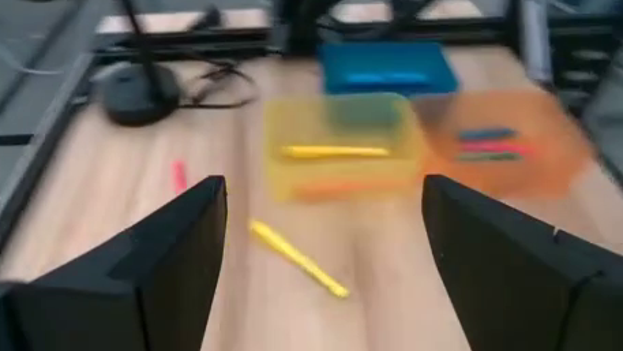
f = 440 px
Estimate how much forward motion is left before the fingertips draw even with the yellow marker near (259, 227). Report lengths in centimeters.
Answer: 33 cm from the fingertips.
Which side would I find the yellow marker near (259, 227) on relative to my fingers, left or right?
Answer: I'd say left.
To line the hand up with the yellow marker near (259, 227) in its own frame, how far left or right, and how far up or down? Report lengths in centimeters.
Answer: Go 4 cm left and 23 cm down.
